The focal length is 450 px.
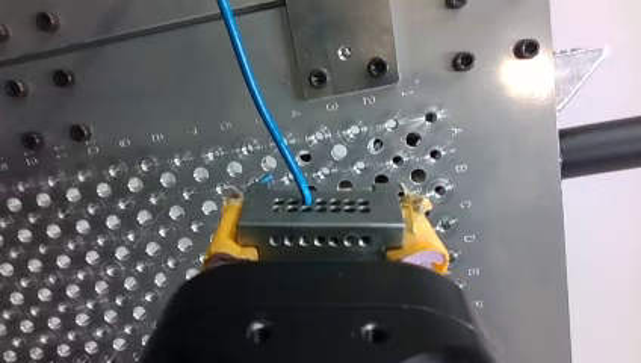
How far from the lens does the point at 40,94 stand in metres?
0.258

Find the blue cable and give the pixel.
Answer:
[260, 106]

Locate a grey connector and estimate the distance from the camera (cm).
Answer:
(321, 220), 11.6 cm

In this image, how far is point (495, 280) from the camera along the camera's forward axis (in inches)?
10.06

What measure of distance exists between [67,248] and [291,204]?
21.8cm

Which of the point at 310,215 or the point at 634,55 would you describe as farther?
the point at 634,55

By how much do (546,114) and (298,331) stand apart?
8.16 inches

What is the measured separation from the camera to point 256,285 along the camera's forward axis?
3.26 inches

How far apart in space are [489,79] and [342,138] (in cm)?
8.0

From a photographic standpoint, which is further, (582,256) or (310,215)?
(582,256)

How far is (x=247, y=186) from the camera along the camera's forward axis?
259 mm

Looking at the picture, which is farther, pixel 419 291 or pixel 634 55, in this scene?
pixel 634 55

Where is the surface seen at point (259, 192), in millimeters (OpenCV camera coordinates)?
(-17, 2, 130)

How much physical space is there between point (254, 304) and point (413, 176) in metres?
0.182

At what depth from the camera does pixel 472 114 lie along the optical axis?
23.5 cm

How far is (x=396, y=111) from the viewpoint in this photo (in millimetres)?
239

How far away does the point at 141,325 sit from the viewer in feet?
0.945

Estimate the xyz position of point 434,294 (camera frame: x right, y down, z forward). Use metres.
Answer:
(0.021, 0.019, 0.081)

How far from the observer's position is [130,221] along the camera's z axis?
27.2cm
